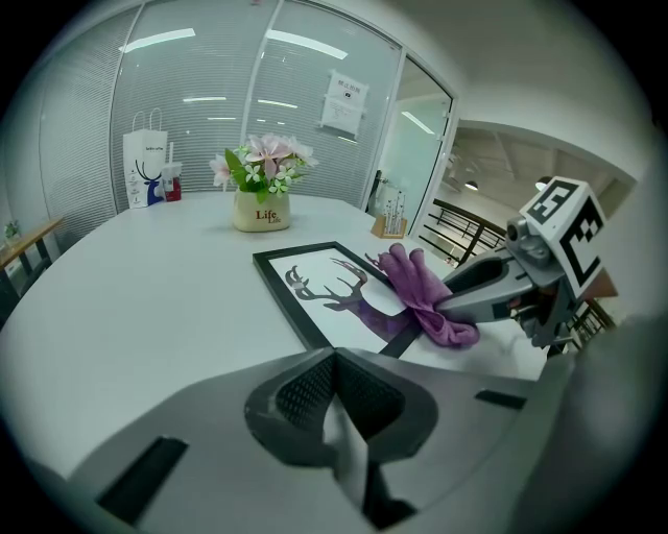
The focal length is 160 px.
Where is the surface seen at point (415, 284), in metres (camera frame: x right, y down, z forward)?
(0.088, 0.017, 0.156)

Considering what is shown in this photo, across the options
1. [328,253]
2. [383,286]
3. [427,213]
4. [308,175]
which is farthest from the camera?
[427,213]

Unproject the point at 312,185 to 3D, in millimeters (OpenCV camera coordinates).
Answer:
(-166, -677, 1182)

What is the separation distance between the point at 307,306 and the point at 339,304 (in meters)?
0.04

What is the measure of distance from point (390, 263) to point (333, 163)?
1.29 meters

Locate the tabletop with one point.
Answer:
(137, 301)

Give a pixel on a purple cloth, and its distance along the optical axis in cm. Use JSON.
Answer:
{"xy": [418, 293], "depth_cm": 15.7}

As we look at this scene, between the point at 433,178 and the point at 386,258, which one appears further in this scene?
the point at 433,178

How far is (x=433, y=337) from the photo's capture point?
142 millimetres

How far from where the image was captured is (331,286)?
18.7 centimetres

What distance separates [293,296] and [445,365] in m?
0.17

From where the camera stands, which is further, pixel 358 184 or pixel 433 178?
pixel 433 178

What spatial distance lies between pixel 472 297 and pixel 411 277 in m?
0.06

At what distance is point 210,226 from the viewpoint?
27.9 cm

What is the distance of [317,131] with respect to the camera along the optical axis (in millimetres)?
947

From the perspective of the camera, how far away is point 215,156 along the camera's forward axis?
30.45 inches

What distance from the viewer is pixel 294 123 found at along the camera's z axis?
0.86 m

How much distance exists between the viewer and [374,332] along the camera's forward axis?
141mm

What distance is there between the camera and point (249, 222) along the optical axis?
0.903 feet
